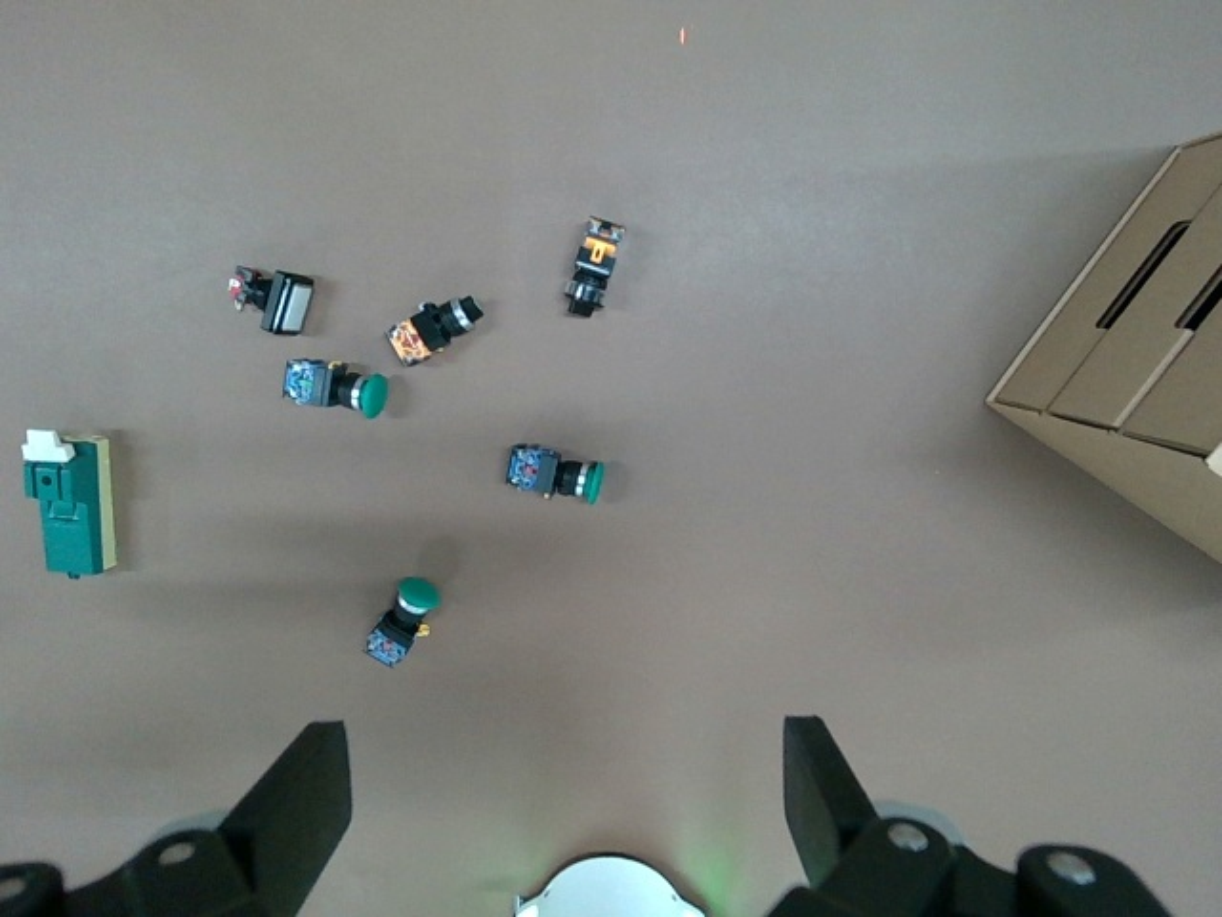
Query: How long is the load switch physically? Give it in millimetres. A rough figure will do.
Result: It's 125 mm long.
